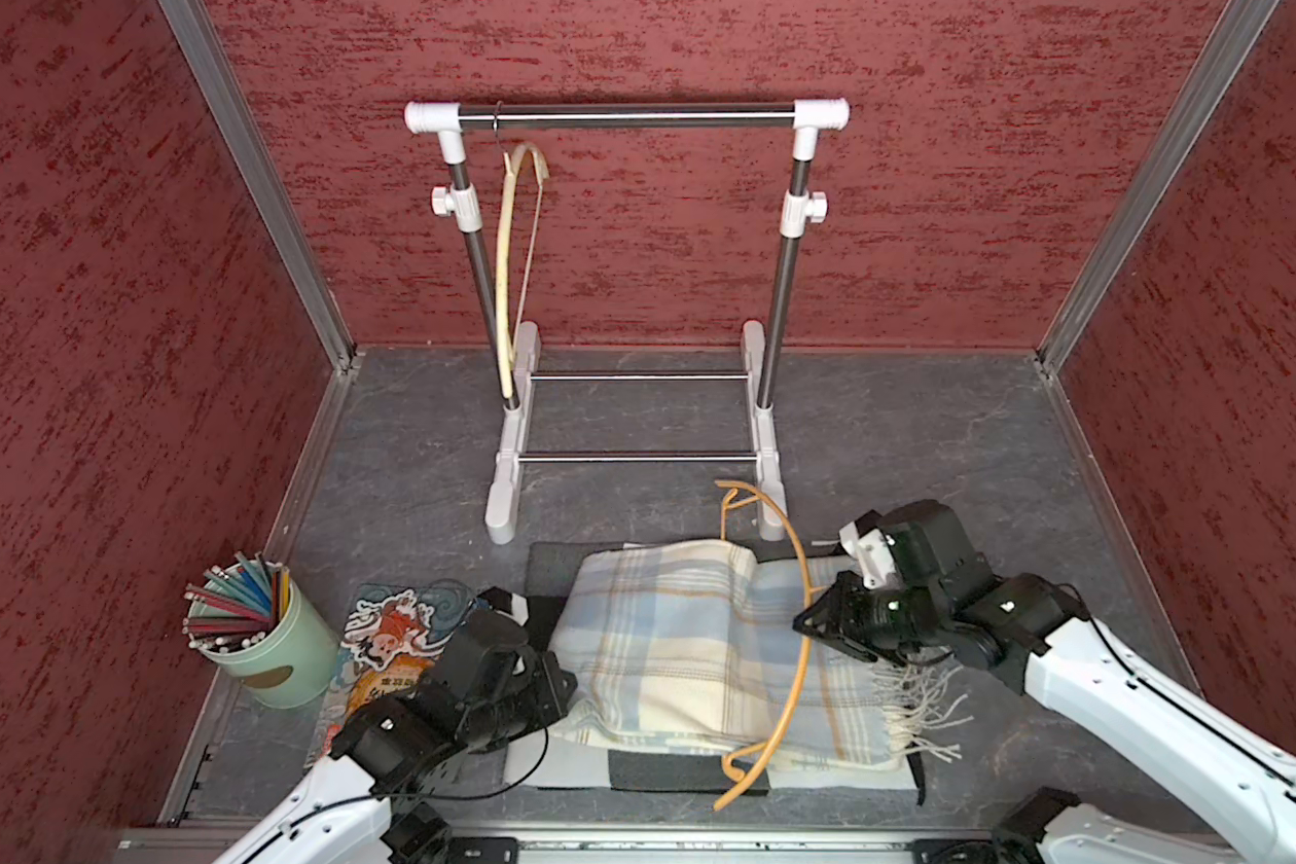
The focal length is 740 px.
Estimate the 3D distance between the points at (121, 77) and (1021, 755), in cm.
121.1
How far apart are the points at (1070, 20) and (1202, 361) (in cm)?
44.7
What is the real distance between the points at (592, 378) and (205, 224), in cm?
55.2
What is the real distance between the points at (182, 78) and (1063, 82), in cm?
105.7
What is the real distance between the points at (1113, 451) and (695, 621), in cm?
71.1
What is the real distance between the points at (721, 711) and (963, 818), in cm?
28.9
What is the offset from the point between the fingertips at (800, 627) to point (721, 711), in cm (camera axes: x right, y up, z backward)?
-8.6, -8.3, 1.5
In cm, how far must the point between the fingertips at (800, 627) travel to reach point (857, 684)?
12.6
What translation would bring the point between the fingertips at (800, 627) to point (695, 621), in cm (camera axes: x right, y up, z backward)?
-10.9, -1.3, -7.3
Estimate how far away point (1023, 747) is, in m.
0.845
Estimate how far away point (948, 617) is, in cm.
60.8
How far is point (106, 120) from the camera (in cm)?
74.4
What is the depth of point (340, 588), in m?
0.961
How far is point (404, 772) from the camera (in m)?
0.559
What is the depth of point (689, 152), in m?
0.988
